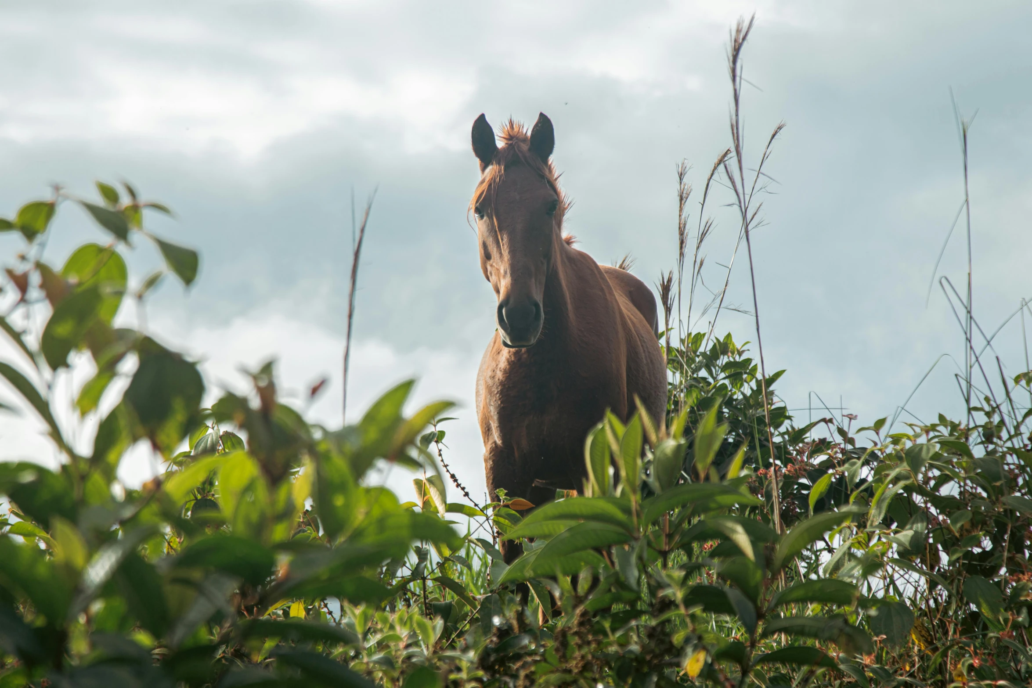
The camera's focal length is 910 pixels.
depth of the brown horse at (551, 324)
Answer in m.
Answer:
2.547
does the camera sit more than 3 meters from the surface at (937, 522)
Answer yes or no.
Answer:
No.
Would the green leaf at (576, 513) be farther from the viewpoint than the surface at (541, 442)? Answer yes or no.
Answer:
No.
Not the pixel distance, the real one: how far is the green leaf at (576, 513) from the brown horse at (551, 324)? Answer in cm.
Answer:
152.9
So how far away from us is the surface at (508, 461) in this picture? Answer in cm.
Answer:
259.9
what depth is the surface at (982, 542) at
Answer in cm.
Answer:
163.5
